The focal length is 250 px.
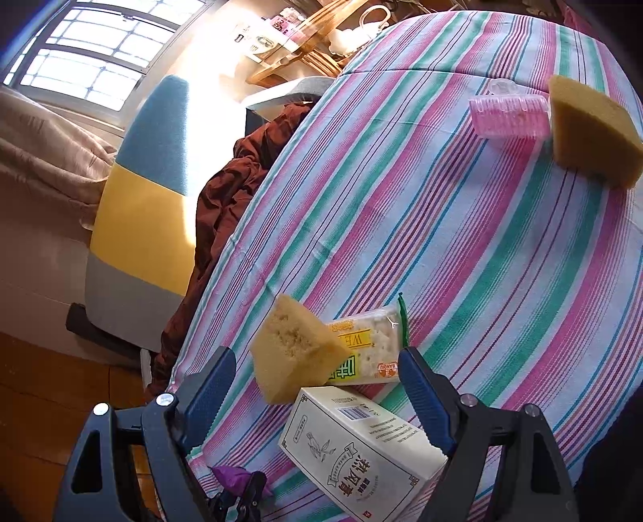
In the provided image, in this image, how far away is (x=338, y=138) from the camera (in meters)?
0.264

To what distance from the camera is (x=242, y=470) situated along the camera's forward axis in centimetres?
21.1

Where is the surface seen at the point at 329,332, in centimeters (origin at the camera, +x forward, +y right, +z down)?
(16.1, 0.9, 3.5)

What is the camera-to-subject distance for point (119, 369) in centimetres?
116.7

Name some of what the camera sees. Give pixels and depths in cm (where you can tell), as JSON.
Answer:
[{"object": "white carton", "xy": [361, 449], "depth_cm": 10.3}, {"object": "pink hair roller", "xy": [508, 114]}, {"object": "yellow sponge", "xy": [295, 349], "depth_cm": 15.5}, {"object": "cracker packet", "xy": [368, 349], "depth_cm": 15.5}]

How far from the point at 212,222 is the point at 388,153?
40.5 centimetres

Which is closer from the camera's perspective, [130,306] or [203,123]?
[203,123]

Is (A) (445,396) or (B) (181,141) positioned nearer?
(A) (445,396)

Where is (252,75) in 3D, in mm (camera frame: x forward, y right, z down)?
(759, -272, -877)

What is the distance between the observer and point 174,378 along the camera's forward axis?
1.437ft

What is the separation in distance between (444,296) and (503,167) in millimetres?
108

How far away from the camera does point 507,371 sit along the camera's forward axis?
0.336 feet

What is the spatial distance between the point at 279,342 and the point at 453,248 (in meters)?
0.137

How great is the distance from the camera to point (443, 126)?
0.549 feet

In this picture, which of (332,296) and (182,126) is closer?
(332,296)

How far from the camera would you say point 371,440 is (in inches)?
4.06

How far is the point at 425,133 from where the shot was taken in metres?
0.180

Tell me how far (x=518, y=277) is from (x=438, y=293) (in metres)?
0.056
